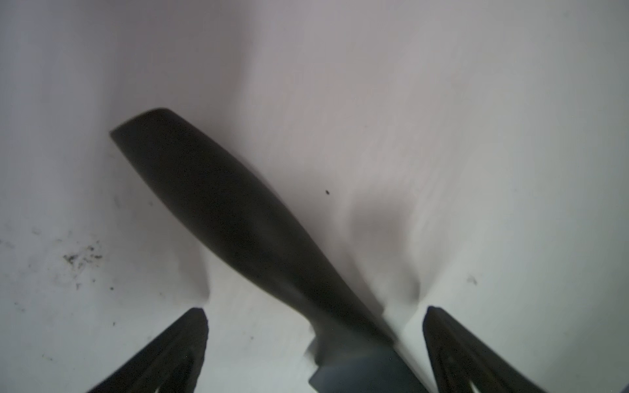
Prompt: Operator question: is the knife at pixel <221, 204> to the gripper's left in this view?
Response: yes

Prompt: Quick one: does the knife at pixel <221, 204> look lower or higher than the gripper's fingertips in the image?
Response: higher

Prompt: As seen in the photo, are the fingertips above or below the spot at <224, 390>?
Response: above

